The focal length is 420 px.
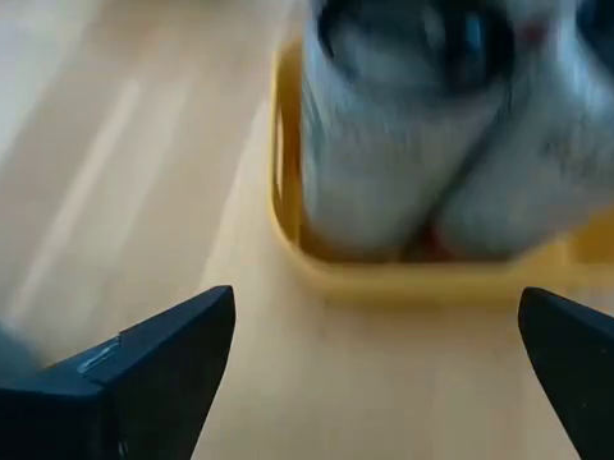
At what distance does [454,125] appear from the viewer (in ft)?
0.36

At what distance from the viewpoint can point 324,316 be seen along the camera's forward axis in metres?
0.24

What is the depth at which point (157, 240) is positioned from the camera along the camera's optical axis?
0.26 meters

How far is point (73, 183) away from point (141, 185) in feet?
0.14

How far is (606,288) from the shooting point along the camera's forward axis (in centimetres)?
26.1

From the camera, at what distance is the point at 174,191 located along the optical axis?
0.886 ft

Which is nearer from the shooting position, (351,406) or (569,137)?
(569,137)

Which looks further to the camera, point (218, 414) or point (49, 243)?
point (49, 243)

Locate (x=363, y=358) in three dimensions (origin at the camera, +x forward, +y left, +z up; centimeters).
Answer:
(23.2, -3.2, -7.3)

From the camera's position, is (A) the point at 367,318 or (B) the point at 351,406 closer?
(B) the point at 351,406

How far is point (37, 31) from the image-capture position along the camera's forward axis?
0.32m

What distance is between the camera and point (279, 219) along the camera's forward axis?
0.632 ft

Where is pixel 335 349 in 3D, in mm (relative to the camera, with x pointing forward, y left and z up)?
(233, -16, -68)

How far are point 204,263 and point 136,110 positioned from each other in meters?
0.13

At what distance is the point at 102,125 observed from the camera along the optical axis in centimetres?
28.8

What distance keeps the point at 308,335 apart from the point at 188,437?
155 mm

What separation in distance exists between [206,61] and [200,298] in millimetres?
270
